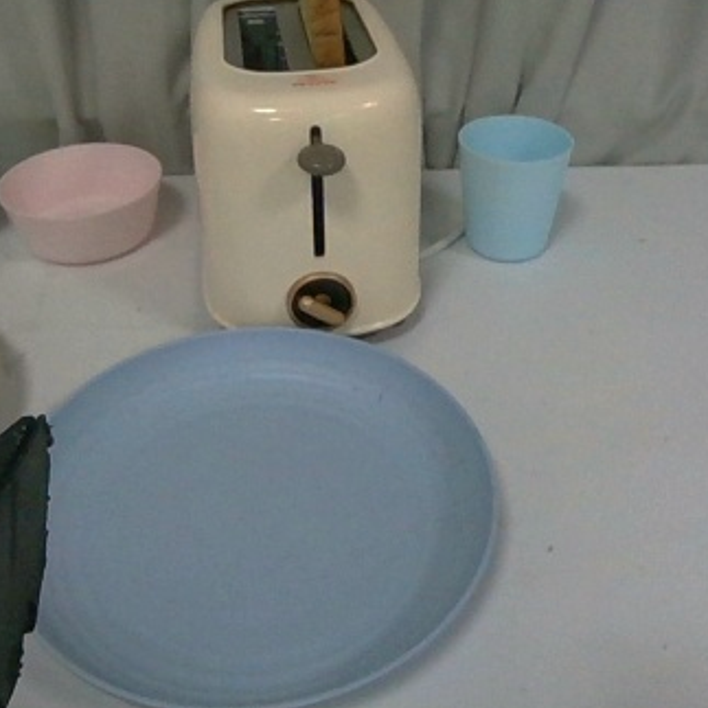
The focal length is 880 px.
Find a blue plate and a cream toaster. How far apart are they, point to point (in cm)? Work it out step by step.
Blue plate: pixel (277, 500), depth ≈ 41.8 cm
Cream toaster: pixel (305, 150), depth ≈ 44.8 cm
Gap in the image plane ≈ 17.1 cm
Depth gap = 44.8 − 41.8 = 3.0 cm
Distance = √(gap in the image plane² + depth gap²) = √(17.1² + 3.0²) = 17.4 cm
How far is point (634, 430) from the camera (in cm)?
46.1
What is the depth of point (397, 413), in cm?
45.9
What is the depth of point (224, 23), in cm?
56.4
